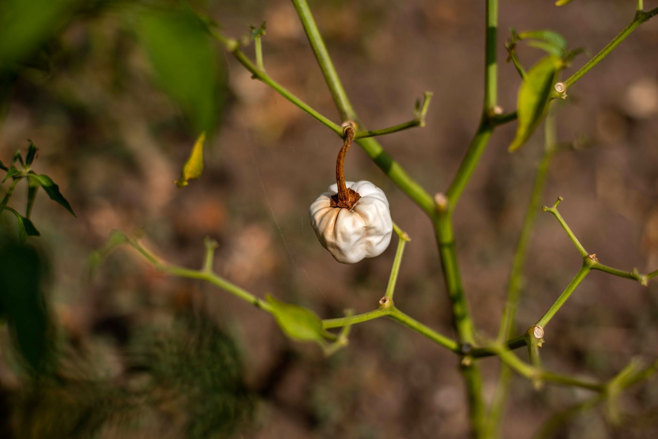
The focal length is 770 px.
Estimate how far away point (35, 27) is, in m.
0.18
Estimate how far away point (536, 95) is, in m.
0.19
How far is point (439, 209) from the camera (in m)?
0.28
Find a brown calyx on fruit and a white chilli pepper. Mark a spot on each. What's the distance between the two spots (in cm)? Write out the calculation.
Brown calyx on fruit: at (343, 189), depth ≈ 24.9 cm
White chilli pepper: at (352, 215), depth ≈ 24.5 cm
Gap across the image ≈ 0.9 cm
Depth gap = 24.9 − 24.5 = 0.4 cm
Straight-line distance = √(gap across the image² + depth gap²) = √(0.9² + 0.4²) = 1.0 cm
